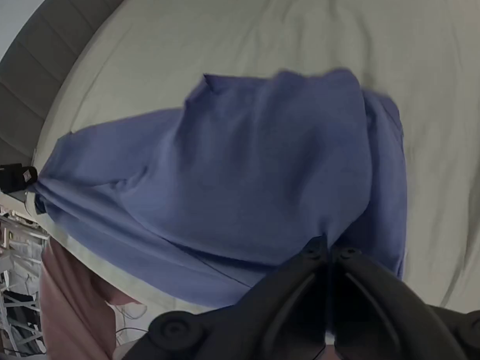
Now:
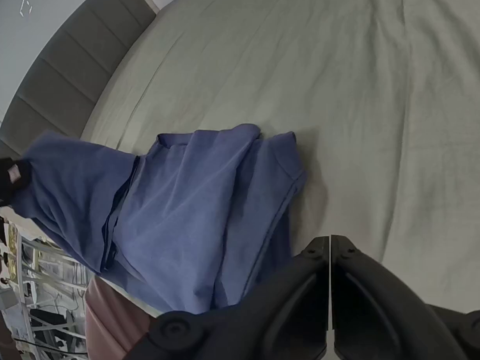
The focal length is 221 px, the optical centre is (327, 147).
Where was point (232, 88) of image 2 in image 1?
[148, 78]
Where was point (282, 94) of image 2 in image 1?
[174, 85]
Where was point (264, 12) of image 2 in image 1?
[192, 8]
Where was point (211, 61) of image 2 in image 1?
[143, 53]
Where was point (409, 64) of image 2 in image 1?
[267, 59]
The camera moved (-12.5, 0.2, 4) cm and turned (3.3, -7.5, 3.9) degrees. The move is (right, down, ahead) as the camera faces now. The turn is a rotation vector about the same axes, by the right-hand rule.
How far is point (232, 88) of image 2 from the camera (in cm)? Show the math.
Same point in image 1: (148, 78)
Lens distortion: too large to triangulate
Depth by eye ≈ 25.5 cm
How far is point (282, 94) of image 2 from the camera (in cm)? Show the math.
Same point in image 1: (174, 85)
Lens distortion: too large to triangulate
Depth by eye ≈ 22.6 cm
